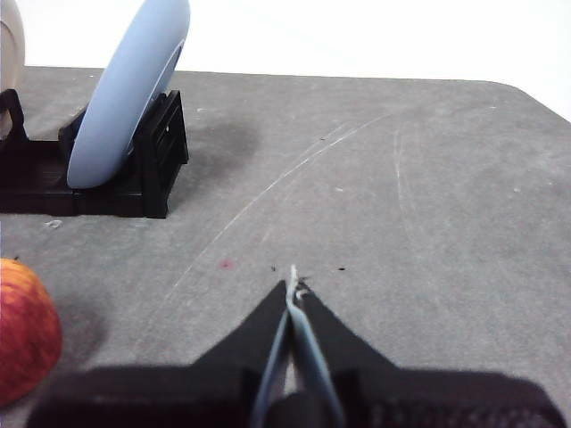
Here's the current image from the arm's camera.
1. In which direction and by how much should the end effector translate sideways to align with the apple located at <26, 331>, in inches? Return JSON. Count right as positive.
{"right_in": -5.2}
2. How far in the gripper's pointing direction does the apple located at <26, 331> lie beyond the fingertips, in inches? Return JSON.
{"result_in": 1.9}
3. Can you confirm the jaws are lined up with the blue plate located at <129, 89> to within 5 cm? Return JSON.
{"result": false}
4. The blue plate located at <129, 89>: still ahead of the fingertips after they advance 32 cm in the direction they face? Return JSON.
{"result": false}
